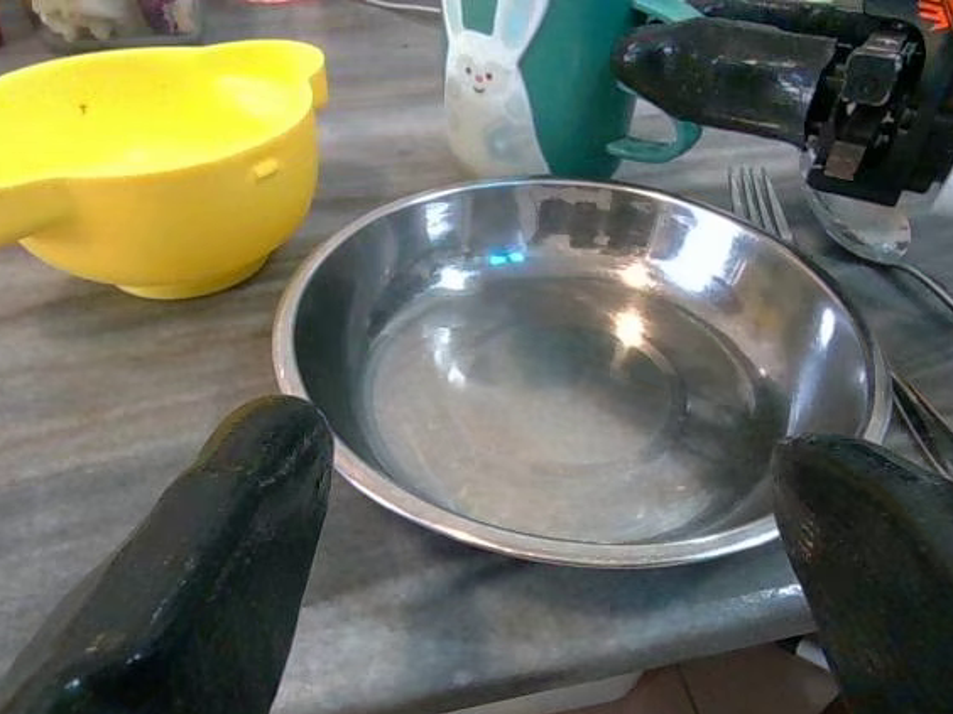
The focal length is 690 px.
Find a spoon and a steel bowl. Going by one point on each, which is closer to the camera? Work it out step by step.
Spoon: pixel (871, 232), depth ≈ 26.7 cm
Steel bowl: pixel (556, 370), depth ≈ 21.7 cm
Comparison: 21.7 < 26.7
Answer: steel bowl
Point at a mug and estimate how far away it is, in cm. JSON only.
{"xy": [538, 105], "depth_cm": 24.1}
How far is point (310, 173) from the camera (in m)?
0.231
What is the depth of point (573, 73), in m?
0.233
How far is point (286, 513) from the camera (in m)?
0.080
